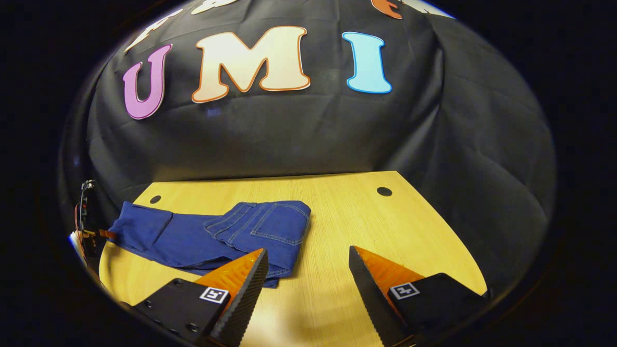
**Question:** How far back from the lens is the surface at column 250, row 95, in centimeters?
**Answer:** About 43.1 cm from the camera.

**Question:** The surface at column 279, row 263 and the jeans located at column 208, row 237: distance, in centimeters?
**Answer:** About 20.2 cm apart.

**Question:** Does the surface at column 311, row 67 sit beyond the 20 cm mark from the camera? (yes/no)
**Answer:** yes

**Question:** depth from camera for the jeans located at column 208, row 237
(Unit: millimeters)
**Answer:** About 331 mm.

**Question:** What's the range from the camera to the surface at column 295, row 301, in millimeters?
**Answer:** It's about 226 mm away.

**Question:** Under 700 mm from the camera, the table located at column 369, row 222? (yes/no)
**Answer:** yes

